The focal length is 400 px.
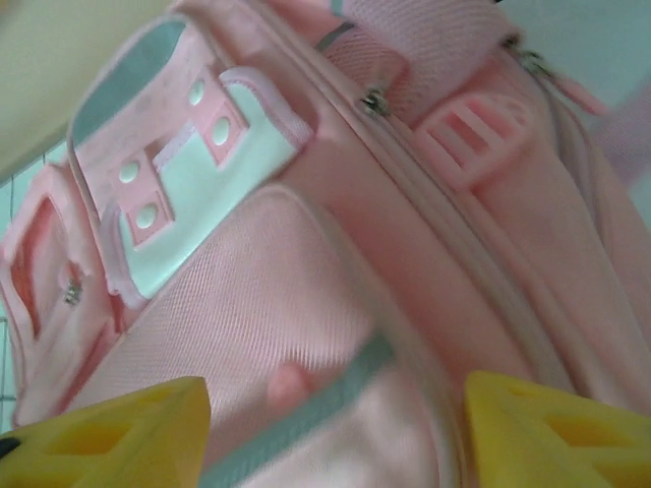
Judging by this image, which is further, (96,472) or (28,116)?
(28,116)

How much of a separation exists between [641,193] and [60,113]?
22.33 inches

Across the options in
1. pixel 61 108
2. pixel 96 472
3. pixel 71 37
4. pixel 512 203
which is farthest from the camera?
pixel 61 108

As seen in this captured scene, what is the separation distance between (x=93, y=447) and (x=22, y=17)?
1.407 ft

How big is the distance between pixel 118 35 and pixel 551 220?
407 mm

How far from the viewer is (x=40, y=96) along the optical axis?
0.451 metres

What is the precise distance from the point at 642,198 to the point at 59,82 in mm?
523

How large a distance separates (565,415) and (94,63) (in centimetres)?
48.7

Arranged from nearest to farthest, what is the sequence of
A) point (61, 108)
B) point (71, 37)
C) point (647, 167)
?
point (647, 167) < point (71, 37) < point (61, 108)

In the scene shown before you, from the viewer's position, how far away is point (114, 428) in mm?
77

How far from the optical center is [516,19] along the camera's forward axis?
0.654ft

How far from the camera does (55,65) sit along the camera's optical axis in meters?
0.407

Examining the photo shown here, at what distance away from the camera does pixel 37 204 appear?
267 millimetres

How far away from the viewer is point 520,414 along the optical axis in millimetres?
72

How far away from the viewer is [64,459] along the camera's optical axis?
6.4 centimetres

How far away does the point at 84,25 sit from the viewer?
36.2 centimetres

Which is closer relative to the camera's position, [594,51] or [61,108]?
[594,51]

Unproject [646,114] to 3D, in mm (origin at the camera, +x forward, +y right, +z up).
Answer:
(166, 134, 56)

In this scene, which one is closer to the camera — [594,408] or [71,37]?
[594,408]

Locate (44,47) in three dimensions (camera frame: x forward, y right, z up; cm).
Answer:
(38.5, -27.2, 19.5)

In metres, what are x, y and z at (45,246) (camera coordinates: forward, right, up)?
(0.270, -0.190, 0.001)

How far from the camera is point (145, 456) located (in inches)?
2.68
